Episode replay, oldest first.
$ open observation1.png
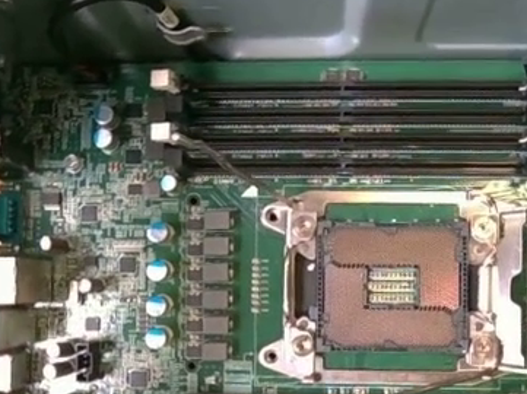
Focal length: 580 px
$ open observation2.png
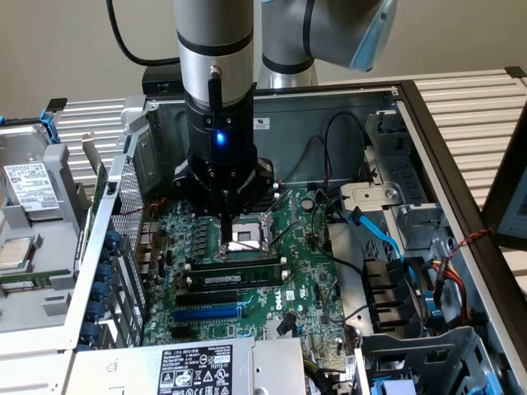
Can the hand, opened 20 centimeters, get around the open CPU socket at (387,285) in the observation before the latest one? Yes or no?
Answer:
Yes.
